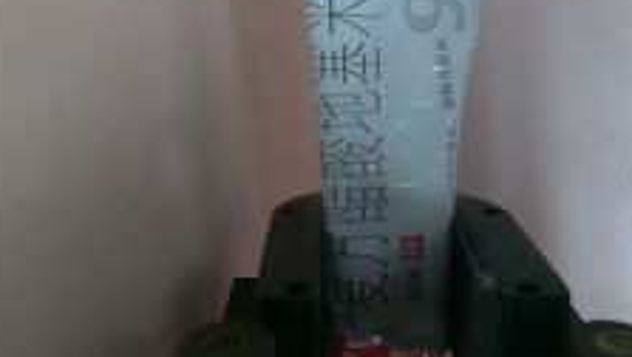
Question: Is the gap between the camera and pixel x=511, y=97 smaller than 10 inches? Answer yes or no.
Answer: Yes.

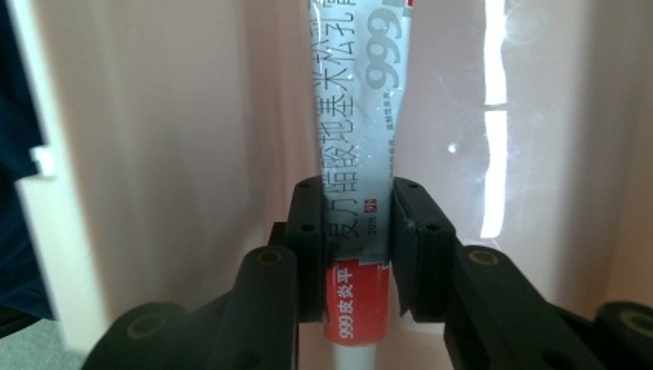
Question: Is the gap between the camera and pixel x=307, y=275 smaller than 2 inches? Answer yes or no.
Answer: No.

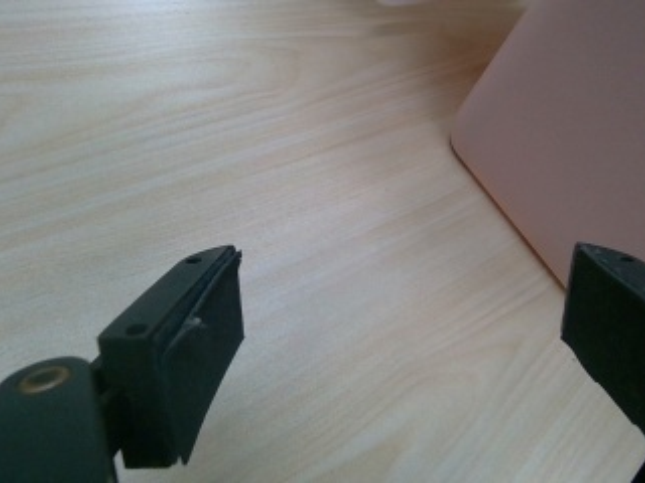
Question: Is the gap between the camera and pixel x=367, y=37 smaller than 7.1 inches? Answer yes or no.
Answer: No.

